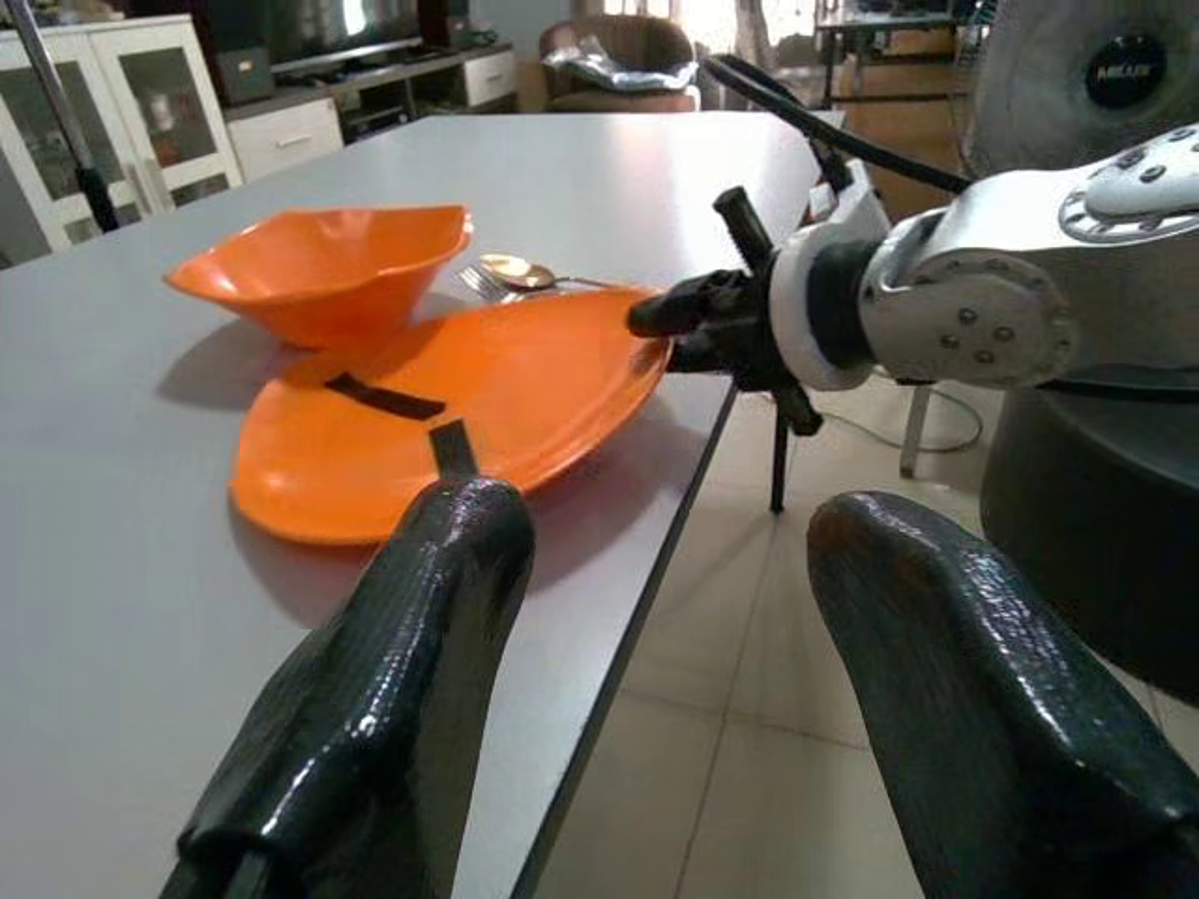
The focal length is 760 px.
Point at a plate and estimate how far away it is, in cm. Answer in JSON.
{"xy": [501, 392], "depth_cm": 39.7}
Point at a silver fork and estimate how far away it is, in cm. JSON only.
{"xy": [473, 276], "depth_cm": 55.9}
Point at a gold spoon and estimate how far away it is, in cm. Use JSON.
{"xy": [518, 272], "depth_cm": 54.4}
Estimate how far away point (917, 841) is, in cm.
7.8
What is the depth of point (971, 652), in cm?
6.6
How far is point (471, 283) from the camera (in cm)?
55.2
